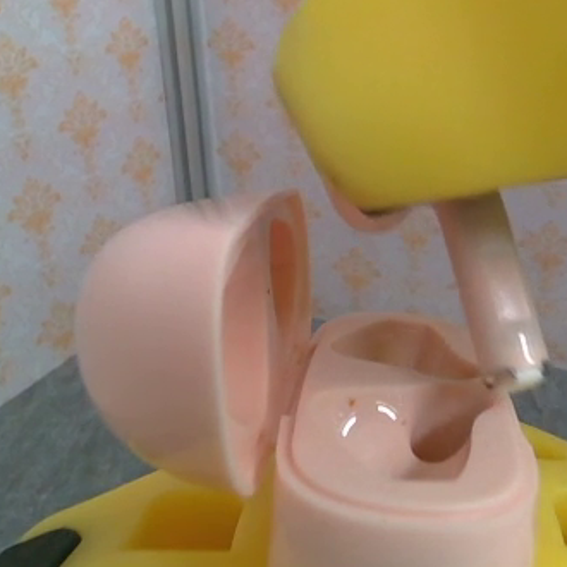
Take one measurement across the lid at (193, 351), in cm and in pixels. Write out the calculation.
Real size ~ 2.4 cm
Endpoints: (193, 205), (193, 481)
Apparent size = 481 - 205 = 276 px
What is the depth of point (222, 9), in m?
0.720
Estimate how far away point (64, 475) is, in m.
0.516
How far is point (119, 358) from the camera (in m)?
0.052
